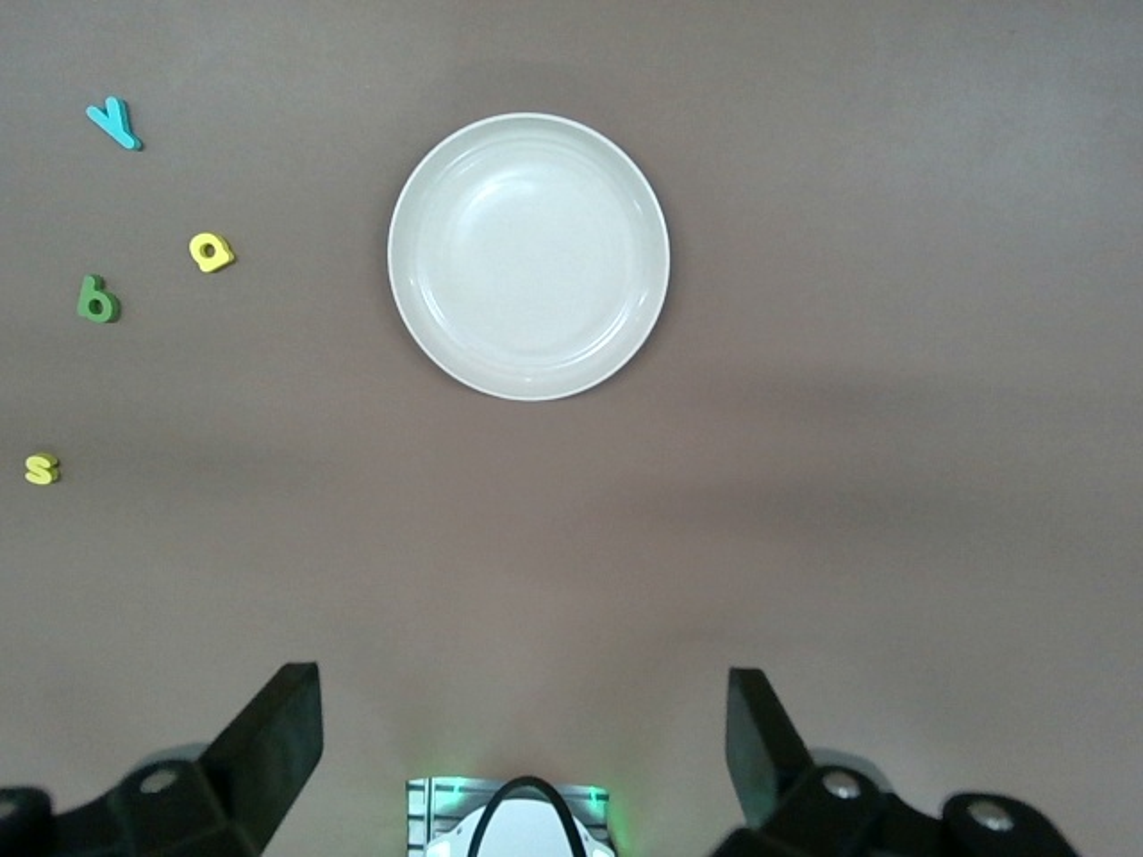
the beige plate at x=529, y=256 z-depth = 19.9 in.
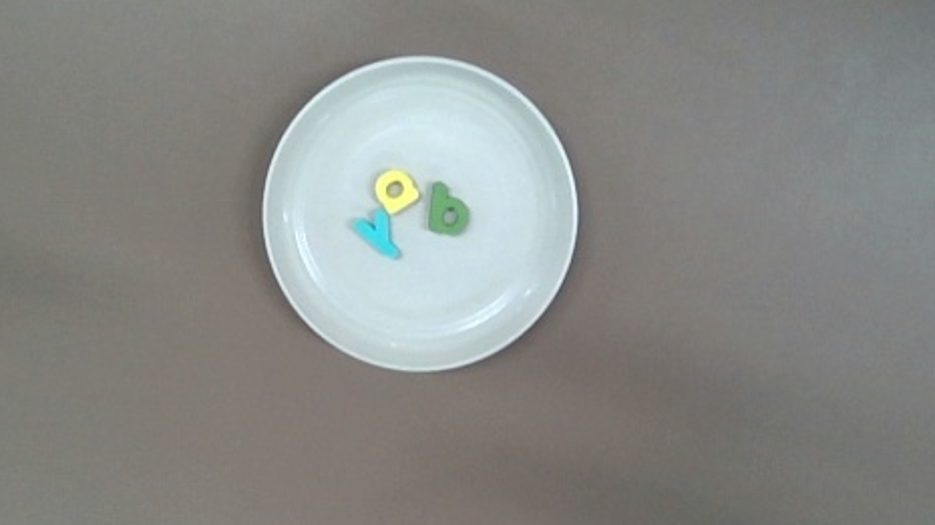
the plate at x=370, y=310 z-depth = 20.7 in.
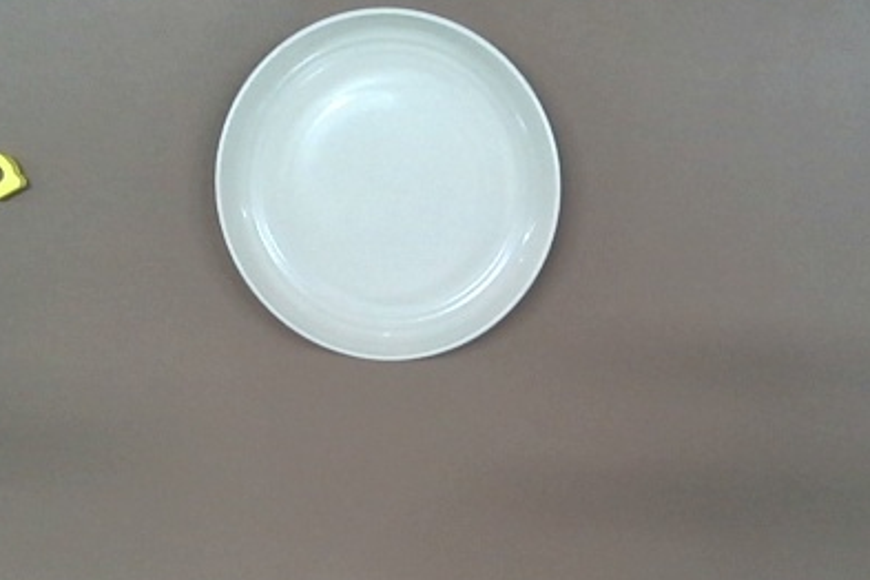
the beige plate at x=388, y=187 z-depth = 20.2 in.
